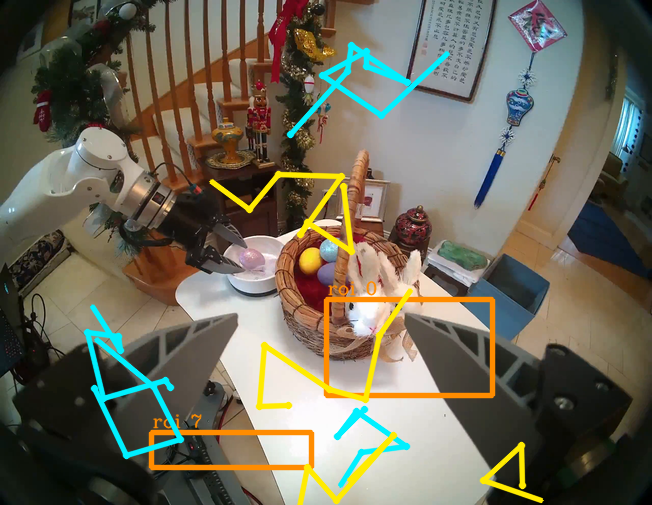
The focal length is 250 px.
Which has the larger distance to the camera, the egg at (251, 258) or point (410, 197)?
point (410, 197)
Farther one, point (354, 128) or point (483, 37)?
point (354, 128)
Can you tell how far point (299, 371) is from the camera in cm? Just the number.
37.7
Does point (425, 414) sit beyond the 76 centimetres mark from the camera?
nope
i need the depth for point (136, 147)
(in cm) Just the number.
107.3
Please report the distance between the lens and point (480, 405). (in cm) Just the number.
6.3
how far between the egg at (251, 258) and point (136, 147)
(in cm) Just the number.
108.5
